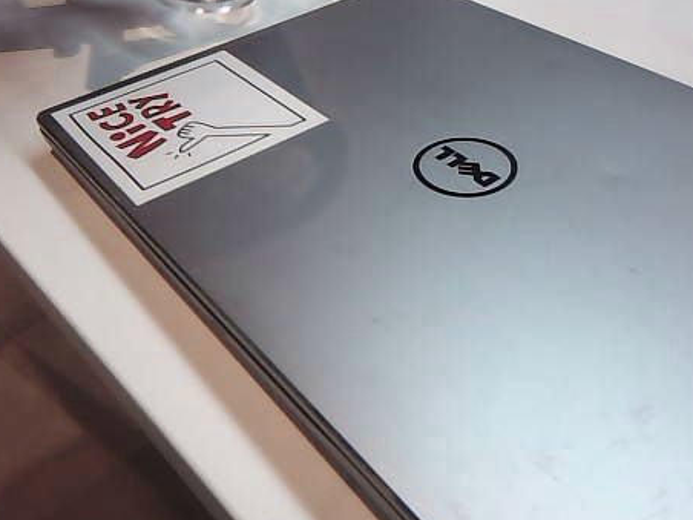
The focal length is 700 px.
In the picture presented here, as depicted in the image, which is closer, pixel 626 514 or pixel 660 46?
pixel 626 514

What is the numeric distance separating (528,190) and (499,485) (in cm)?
12.1

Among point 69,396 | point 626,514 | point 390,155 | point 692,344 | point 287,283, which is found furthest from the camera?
point 69,396

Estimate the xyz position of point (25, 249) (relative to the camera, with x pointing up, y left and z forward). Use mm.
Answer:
(4, 126, 278)

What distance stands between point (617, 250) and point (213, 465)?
0.14 m

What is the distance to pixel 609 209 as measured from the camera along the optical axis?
0.24 m

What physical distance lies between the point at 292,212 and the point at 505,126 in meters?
0.10

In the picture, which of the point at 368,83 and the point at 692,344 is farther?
the point at 368,83

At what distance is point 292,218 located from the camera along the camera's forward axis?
252 mm

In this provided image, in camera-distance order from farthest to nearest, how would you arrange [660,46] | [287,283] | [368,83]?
[660,46]
[368,83]
[287,283]

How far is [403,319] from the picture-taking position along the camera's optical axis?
0.694ft

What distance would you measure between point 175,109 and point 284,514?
0.637 feet

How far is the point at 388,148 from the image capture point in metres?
0.28

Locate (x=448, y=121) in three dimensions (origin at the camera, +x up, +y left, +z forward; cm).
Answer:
(5.8, -4.3, 29.3)

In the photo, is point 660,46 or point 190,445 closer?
point 190,445

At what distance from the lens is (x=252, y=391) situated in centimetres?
22.0

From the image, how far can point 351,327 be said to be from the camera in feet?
0.69

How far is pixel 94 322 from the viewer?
9.70 inches

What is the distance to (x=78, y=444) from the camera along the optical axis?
1.03 metres

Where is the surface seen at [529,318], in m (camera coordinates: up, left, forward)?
(-0.018, -0.055, 0.209)

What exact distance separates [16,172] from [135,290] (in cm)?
10.5

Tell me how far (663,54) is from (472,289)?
236 mm

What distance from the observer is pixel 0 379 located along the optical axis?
113.5 cm
